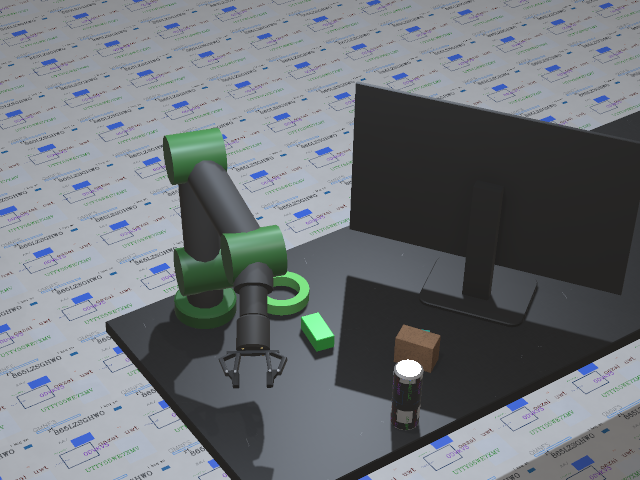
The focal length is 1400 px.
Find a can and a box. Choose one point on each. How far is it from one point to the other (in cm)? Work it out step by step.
Can: at (406, 394), depth ≈ 252.0 cm
Box: at (417, 347), depth ≈ 268.2 cm
Difference across the image ≈ 7.9 cm
Depth difference = 268.2 − 252.0 = 16.2 cm
Straight-line distance = √(difference across the image² + depth difference²) = √(7.9² + 16.2²) = 18.0 cm
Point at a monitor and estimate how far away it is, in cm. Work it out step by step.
Position in the image: (492, 199)
Edges: (351, 186), (630, 246)
Size in the image = √((630 − 351)² + (246 − 186)²) = 285 px
Actual size ≈ 57.0 cm
Depth = focal length × actual size / size in the image = 1400 × 57.0 / 285 = 280.0 cm
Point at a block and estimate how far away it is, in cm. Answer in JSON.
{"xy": [317, 332], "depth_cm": 274.8}
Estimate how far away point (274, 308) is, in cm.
282.4
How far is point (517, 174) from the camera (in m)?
2.70
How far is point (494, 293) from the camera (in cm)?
288.8
